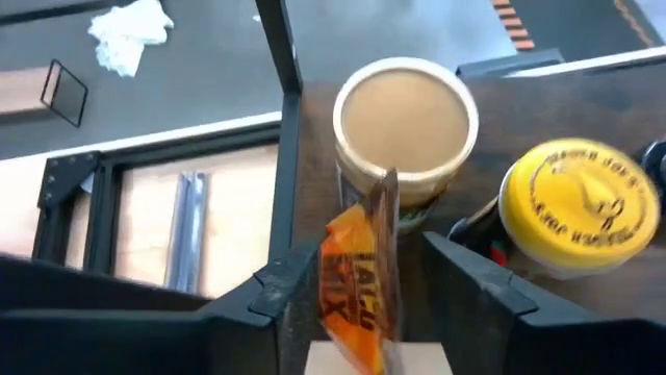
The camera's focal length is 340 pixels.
gripper aperture needed for the yellow-lidded jar near (579, 208)? In metres, please. No need to be exact. Number only.
0.05
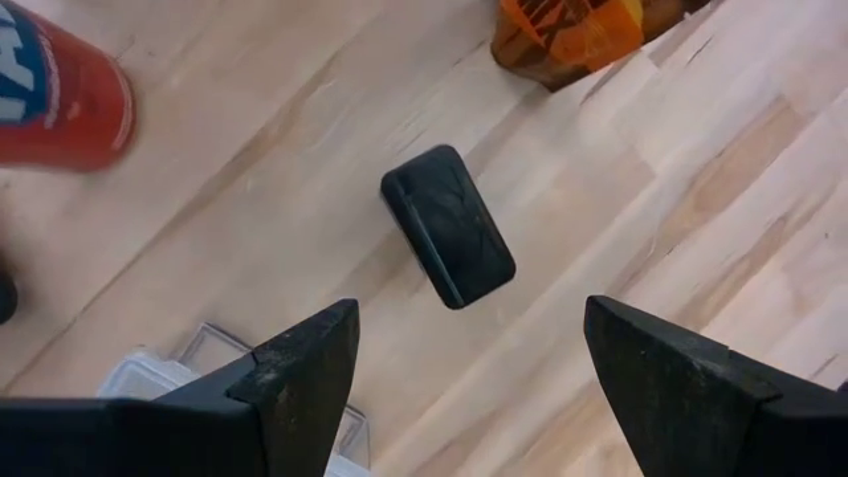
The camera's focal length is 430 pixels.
gripper aperture needed for the black rectangular pepper tin near (449, 225)? In metres, please. No need to be exact. Number only.
0.03
